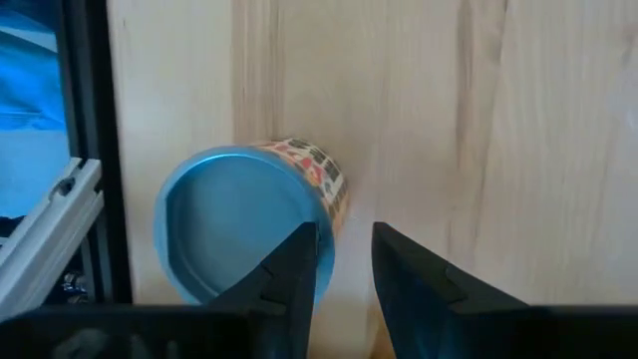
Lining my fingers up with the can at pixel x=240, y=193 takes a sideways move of 3.5 centimetres to the left.
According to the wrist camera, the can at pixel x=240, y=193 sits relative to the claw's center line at 1.4 centimetres up.
